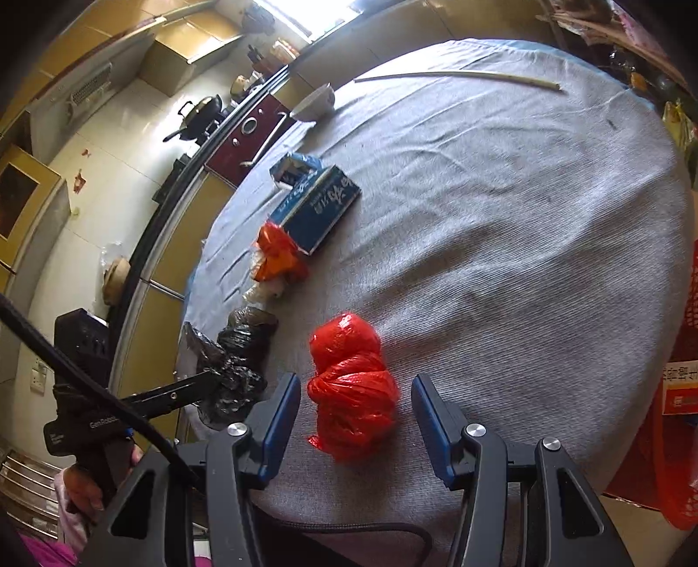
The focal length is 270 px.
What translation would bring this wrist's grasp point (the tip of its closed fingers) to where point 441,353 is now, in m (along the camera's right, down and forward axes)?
(0.049, -0.010, 0.018)

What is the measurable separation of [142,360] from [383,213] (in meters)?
0.685

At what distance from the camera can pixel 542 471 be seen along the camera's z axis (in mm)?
54

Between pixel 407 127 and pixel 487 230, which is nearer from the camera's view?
pixel 487 230

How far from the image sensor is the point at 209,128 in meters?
0.909

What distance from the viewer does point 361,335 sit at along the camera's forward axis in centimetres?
14.3

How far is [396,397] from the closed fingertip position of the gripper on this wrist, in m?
0.024

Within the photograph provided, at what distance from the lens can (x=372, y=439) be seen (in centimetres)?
12.5

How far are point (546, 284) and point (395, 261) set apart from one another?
108mm

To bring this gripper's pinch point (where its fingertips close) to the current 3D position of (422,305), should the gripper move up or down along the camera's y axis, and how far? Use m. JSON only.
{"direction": "up", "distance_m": 0.038}

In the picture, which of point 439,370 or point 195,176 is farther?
point 195,176

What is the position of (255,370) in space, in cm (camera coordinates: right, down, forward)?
(-9.4, 6.0, 24.0)

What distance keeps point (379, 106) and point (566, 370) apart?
0.435m

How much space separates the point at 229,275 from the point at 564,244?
439mm

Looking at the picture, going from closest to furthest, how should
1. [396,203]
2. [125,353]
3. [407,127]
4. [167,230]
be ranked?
1. [396,203]
2. [407,127]
3. [125,353]
4. [167,230]

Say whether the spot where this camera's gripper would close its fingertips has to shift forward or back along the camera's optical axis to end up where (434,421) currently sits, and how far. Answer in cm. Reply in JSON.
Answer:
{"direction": "back", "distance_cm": 4.4}

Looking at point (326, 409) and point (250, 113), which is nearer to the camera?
point (326, 409)

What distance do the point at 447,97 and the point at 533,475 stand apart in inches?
14.62

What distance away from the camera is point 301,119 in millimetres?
470

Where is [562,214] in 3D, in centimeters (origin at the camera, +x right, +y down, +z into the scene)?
(13.0, -5.8, 12.2)

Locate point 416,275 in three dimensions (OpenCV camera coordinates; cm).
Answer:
(4.3, -2.2, 17.8)

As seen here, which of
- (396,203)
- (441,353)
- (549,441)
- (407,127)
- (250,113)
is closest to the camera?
(549,441)

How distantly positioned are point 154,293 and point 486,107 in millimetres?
791

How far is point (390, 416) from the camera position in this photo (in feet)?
0.423

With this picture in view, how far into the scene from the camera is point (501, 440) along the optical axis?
0.070 metres

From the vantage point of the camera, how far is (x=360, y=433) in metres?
0.122

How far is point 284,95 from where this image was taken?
0.996m
